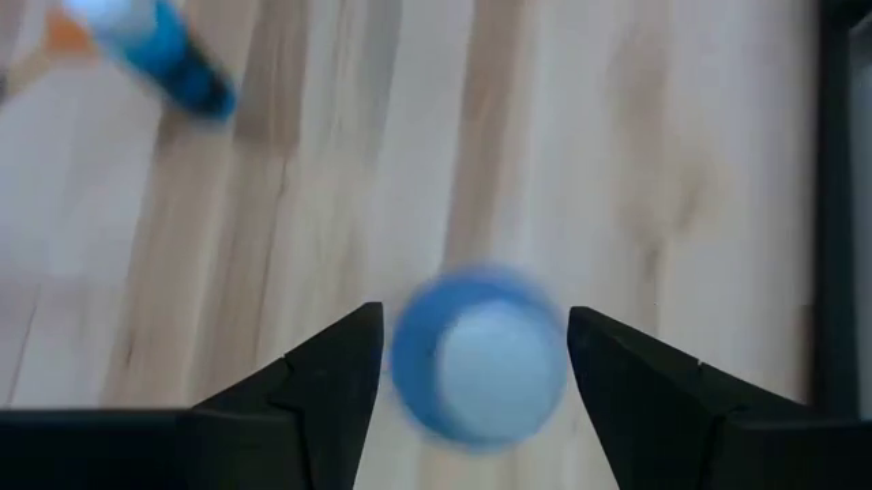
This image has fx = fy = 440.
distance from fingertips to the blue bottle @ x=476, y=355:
1.6 centimeters
